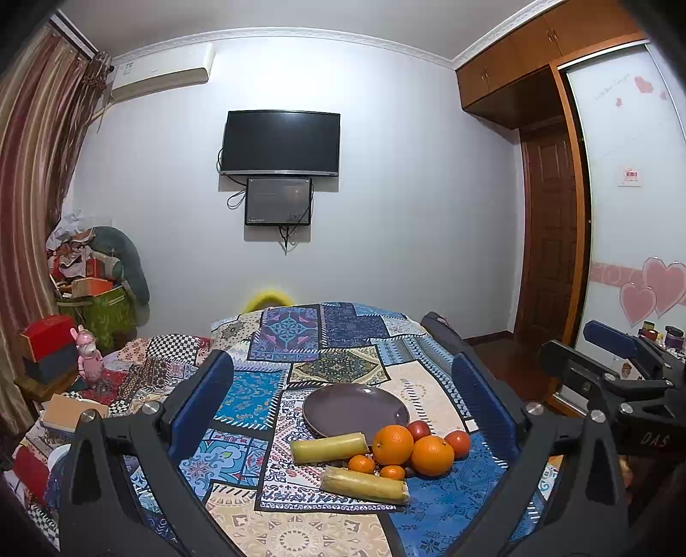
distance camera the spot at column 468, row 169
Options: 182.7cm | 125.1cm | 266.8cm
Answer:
182.7cm
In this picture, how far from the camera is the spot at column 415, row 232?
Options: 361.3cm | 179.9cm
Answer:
179.9cm
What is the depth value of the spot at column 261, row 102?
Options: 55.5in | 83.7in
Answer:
55.5in
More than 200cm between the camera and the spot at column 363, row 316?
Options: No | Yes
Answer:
No
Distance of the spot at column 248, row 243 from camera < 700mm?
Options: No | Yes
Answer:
No
